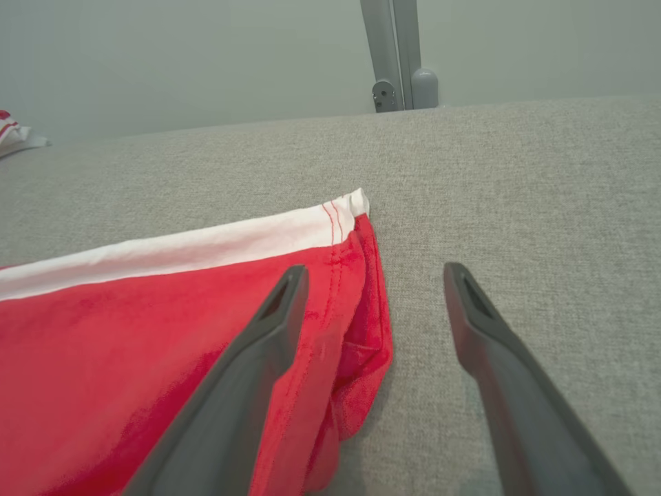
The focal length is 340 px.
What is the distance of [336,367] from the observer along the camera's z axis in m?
0.122

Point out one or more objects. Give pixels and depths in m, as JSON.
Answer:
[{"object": "shorts", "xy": [94, 344], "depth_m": 0.164}, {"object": "grey metal post", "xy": [394, 55], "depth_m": 0.489}]

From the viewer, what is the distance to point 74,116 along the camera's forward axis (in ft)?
2.406

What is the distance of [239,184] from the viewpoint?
0.768ft

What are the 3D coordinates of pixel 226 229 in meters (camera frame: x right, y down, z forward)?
(-0.053, -0.010, 0.181)

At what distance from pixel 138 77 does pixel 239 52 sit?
21.2 centimetres

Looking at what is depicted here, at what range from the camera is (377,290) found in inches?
5.82

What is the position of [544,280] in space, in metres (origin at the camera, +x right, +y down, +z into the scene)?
(0.091, 0.014, 0.136)

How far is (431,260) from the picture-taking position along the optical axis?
0.513 feet

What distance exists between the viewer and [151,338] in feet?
0.522

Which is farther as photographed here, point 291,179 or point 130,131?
point 130,131

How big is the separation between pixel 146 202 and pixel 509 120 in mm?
254

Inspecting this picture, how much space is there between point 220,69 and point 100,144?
11.44 inches

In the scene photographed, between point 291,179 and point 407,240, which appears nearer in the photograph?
point 407,240

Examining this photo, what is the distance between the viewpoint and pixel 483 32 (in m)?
0.436

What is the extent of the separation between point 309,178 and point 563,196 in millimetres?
145

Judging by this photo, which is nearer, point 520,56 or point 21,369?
point 21,369

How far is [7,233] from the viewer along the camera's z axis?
0.275m
